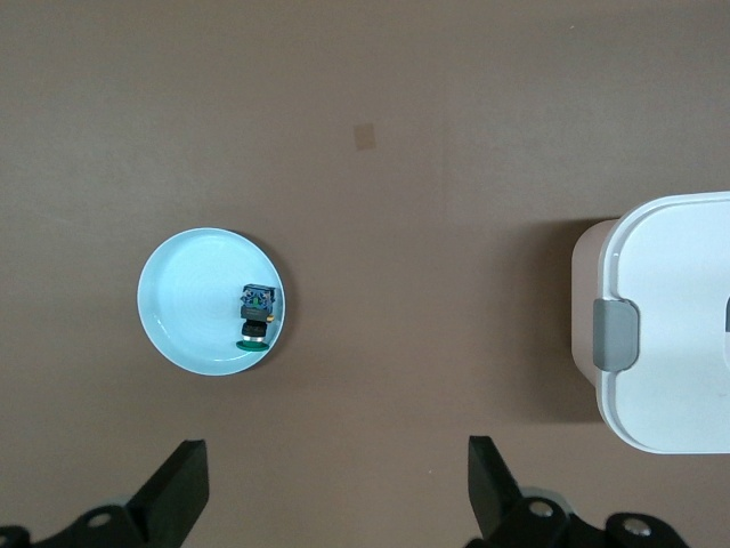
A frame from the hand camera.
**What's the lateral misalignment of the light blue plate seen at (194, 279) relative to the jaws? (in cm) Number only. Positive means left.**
20.9

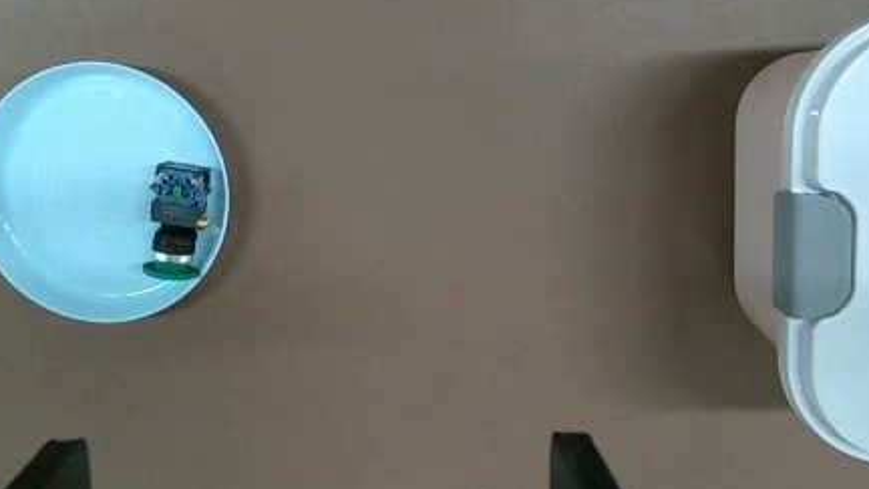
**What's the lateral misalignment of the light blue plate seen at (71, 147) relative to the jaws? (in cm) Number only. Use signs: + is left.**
20.6

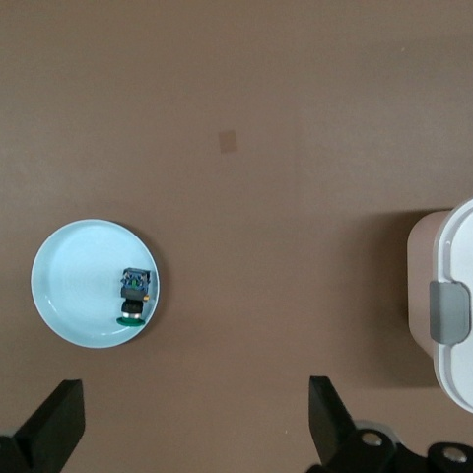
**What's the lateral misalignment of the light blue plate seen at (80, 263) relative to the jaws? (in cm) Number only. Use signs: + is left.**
19.7

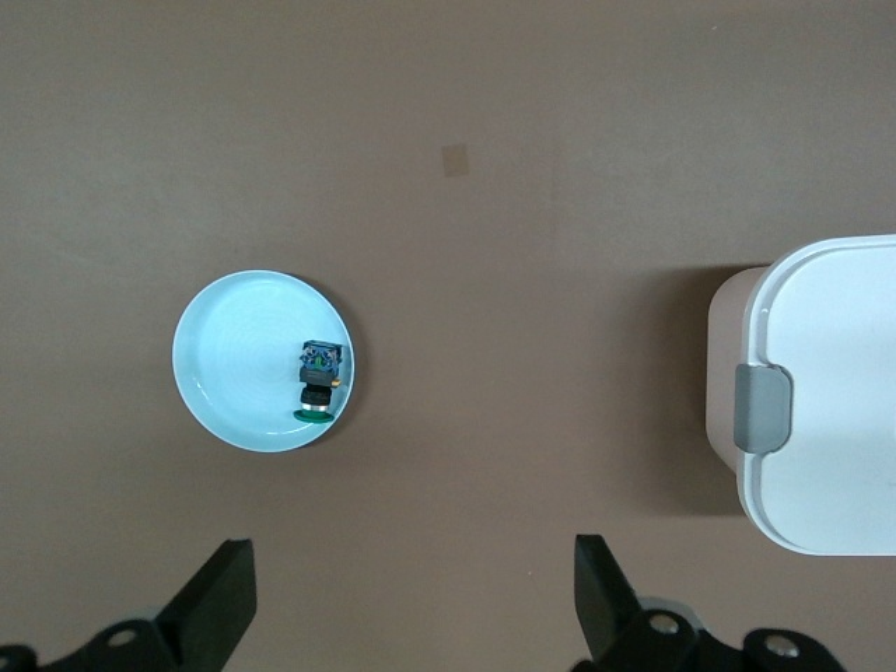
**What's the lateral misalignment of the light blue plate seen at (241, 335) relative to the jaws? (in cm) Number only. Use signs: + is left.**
20.5

